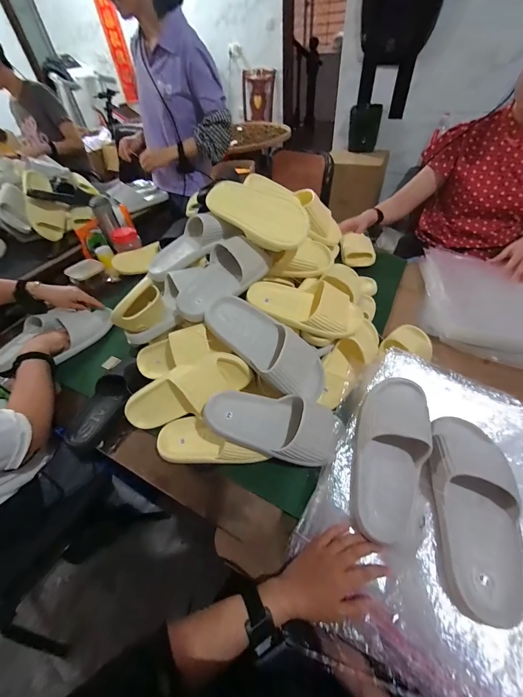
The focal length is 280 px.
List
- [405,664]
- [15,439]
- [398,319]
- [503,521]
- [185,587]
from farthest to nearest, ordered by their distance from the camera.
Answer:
[185,587] → [398,319] → [15,439] → [503,521] → [405,664]

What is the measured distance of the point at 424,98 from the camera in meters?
1.634

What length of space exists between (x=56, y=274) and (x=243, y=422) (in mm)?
876

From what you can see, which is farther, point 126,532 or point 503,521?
point 126,532

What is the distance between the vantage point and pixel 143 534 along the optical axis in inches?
39.46

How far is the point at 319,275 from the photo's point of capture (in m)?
0.630

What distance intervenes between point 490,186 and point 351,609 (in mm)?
1153

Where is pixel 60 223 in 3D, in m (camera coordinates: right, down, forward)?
(-0.722, -0.450, 1.003)

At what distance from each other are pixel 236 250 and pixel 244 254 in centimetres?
1.8

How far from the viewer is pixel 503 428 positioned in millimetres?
469

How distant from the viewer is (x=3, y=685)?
77.1cm

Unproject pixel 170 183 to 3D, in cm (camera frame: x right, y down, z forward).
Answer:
(-38.9, -70.3, 119.1)

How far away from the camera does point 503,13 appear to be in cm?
130.5

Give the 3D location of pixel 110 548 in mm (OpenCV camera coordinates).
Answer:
(-527, 697, 973)

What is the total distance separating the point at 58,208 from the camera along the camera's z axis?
0.988m

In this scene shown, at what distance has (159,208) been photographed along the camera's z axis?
1182mm

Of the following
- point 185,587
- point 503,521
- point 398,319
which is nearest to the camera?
point 503,521

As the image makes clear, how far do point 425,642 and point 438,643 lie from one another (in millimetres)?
15

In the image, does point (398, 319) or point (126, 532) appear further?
point (126, 532)

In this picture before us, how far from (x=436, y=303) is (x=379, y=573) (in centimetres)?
59.8

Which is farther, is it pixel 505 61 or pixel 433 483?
pixel 505 61

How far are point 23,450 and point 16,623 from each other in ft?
2.363

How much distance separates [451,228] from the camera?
975mm
